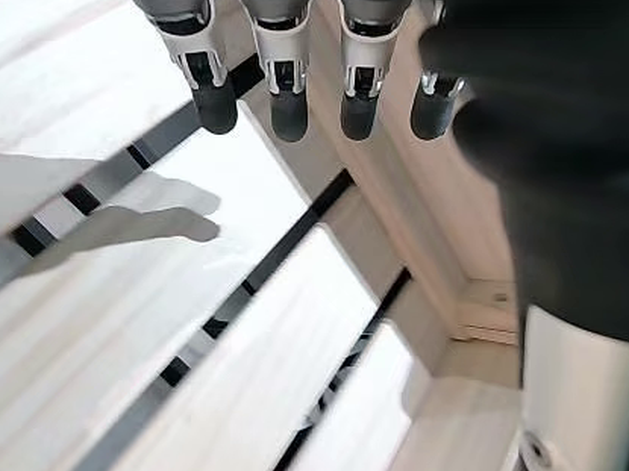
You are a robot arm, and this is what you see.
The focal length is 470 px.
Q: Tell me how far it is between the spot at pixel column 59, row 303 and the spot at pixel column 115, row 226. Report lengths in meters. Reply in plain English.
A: Roughly 0.033 m.
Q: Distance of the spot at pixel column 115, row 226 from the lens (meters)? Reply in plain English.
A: Somewhere near 0.175 m.
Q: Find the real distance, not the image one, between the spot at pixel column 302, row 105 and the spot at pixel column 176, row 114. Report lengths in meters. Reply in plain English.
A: It's about 0.052 m.
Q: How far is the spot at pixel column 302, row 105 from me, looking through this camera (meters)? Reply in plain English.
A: 0.177 m, roughly.
